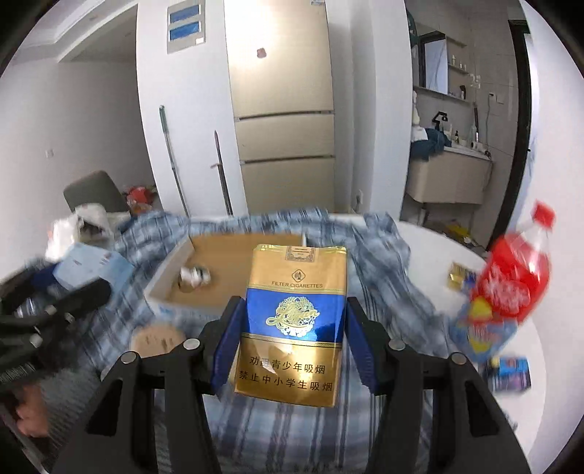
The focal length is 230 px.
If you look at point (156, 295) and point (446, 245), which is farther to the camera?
point (446, 245)

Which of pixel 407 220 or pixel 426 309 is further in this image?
pixel 407 220

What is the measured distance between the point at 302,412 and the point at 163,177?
197.8 cm

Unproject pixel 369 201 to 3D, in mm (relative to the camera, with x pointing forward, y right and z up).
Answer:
(1387, 511, 272)

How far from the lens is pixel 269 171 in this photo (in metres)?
1.176

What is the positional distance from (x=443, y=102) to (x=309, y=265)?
2.046m

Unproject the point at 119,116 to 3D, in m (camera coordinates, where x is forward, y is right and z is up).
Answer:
(2.106, -2.448, 1.810)

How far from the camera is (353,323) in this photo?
0.322 feet

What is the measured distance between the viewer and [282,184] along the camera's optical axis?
1.222 metres

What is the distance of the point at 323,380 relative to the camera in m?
0.094

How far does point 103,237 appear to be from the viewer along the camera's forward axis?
443mm

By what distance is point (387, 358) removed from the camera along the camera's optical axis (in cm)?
7.0

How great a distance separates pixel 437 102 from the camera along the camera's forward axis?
1.259m

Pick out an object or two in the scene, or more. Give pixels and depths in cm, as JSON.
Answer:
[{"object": "cigarette pack", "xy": [293, 328], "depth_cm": 10.7}, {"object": "cardboard box", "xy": [218, 269], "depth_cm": 39.5}]

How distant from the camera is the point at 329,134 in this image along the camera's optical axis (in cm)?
105.8

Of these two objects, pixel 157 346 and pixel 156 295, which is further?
pixel 156 295

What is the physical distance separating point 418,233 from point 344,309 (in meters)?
0.450

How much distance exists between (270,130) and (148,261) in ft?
3.009
